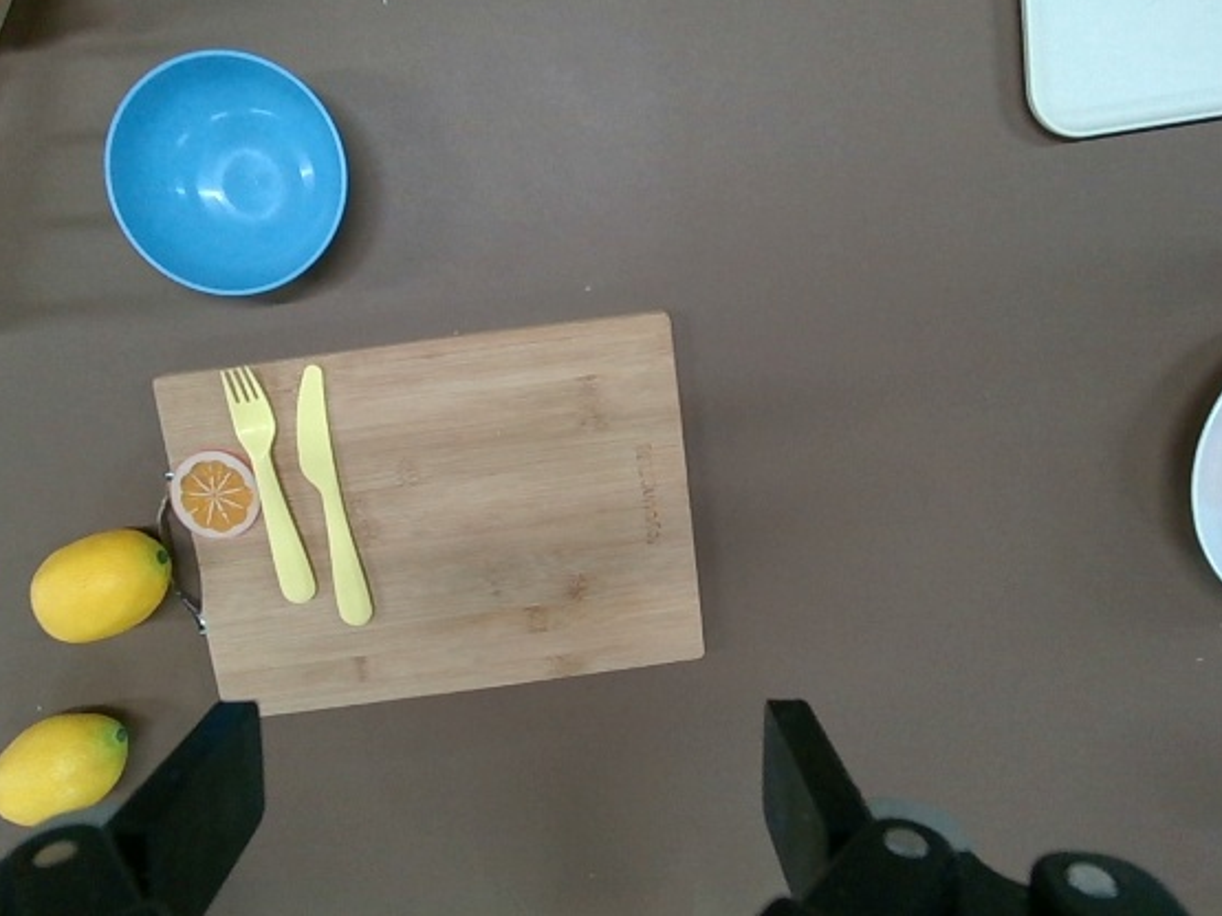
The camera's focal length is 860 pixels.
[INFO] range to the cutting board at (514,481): 55.5 centimeters.
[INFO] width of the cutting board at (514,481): 32.3 centimeters.
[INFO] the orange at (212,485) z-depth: 54.5 centimeters.
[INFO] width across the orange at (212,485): 5.5 centimeters.
